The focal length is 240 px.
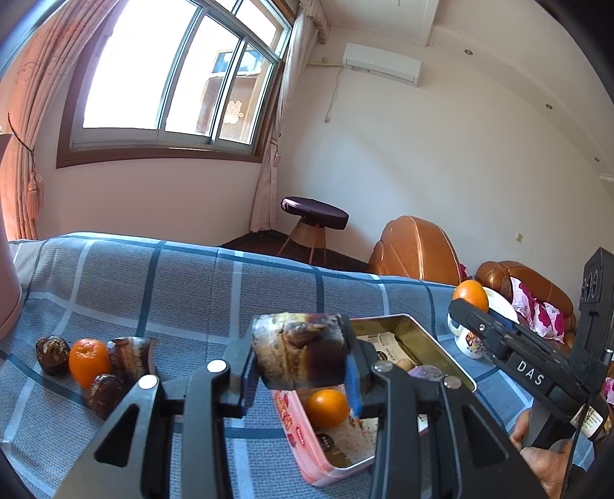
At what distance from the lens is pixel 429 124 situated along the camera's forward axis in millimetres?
1810

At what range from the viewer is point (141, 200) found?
101.7cm

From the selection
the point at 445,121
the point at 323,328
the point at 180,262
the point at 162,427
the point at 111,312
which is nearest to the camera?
the point at 162,427

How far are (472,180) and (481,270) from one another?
0.984 meters

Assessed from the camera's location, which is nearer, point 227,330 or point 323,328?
point 323,328

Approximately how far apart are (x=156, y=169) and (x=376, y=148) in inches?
77.98

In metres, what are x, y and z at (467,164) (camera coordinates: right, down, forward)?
(1.737, -1.017, 1.825)

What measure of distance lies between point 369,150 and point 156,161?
192.8 cm

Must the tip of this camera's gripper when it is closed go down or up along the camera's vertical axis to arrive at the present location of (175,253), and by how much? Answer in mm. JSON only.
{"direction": "up", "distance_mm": 46}

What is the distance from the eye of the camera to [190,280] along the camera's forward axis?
249 millimetres

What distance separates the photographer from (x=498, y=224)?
1912 millimetres

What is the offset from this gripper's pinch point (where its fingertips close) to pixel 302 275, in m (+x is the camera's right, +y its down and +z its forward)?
(0.003, -0.019, 0.170)

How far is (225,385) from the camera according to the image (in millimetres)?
72

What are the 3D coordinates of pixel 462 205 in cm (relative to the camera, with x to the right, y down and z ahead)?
(170.6, -60.2, 198.9)

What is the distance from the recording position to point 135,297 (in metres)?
0.216

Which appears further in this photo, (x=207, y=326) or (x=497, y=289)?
(x=497, y=289)

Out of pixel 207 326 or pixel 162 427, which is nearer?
pixel 162 427

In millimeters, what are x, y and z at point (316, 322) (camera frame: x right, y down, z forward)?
(7, 24, 94)

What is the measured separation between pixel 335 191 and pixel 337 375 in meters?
2.429

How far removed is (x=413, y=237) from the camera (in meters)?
1.267

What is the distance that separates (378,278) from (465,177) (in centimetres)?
239.0

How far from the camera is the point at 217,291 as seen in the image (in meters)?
0.257

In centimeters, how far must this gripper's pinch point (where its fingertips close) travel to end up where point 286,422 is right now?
9.7

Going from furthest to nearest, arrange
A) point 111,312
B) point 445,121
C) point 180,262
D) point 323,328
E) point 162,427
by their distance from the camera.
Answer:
point 445,121 > point 180,262 > point 111,312 > point 323,328 > point 162,427

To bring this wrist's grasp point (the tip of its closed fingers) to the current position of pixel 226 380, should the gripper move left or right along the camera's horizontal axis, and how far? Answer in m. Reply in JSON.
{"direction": "left", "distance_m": 0.026}

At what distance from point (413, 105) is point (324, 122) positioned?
968mm

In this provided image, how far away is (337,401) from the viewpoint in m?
0.167
